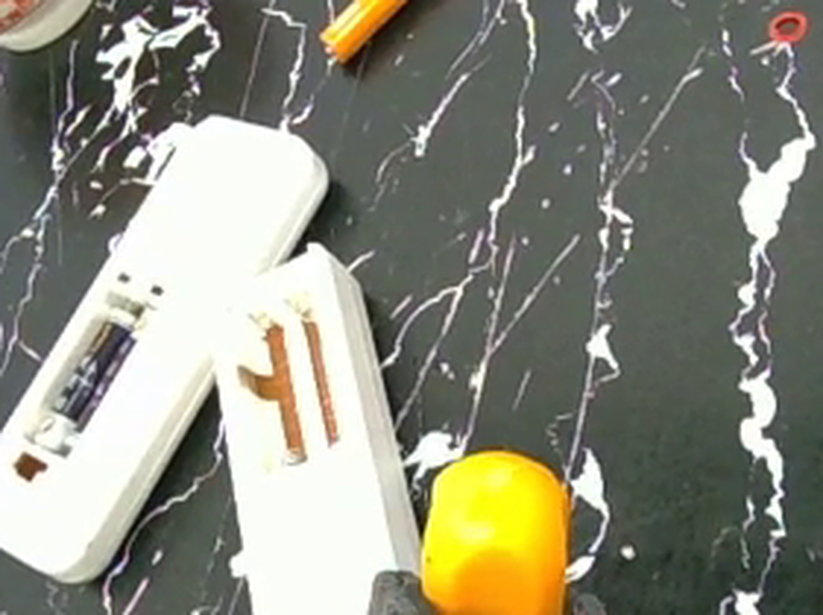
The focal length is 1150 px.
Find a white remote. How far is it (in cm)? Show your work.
Location: (65, 478)
Edge pixels: (20, 557), (274, 129)
Apparent size = sqrt((274 - 20)^2 + (557 - 129)^2) = 498 px
True size ≈ 13.0 cm
Distance = focal length * true size / apparent size = 1150 * 13.0 / 498 = 30.0 cm
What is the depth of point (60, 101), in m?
0.380
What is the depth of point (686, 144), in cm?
27.8
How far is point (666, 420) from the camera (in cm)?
25.3
